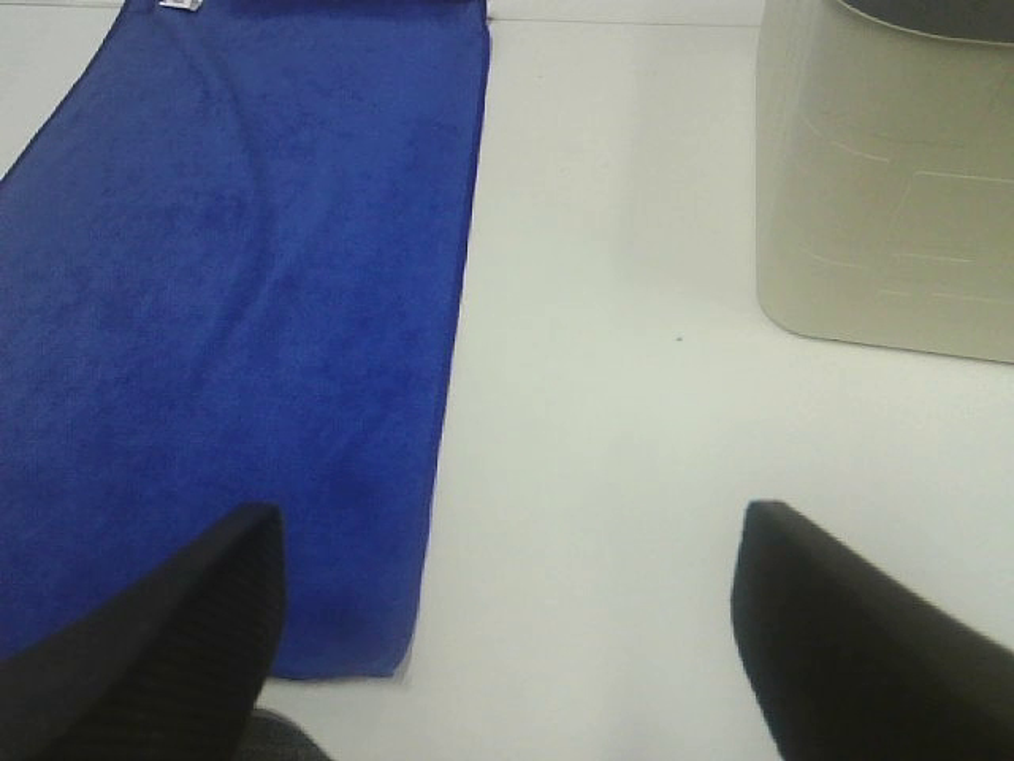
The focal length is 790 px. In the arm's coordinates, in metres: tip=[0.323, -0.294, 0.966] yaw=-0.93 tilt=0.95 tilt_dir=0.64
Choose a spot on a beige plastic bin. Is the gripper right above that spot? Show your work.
Beige plastic bin: at (888, 176)
Where the gripper would land: below the image
Offset right in the image: about 0.174 m
Offset up in the image: about 0.223 m
Image right, in the arm's axes = (cos(yaw), sin(yaw)) = (cos(-0.93), sin(-0.93)) = (0.598, -0.802)
Image up, in the arm's axes = (-sin(yaw), cos(yaw)) = (0.802, 0.598)
Move = offset right * image right + offset up * image up = 0.174 * (0.598, -0.802) + 0.223 * (0.802, 0.598) = (0.283, -0.006) m
Target = tip + move = (0.323, -0.294) + (0.283, -0.006) = (0.606, -0.300) m
Distance to move = sqrt(0.283^2 + (-0.006)^2) = 0.283 m
Lined up (within 0.02 m)? 0.283 >= 0.02, so no
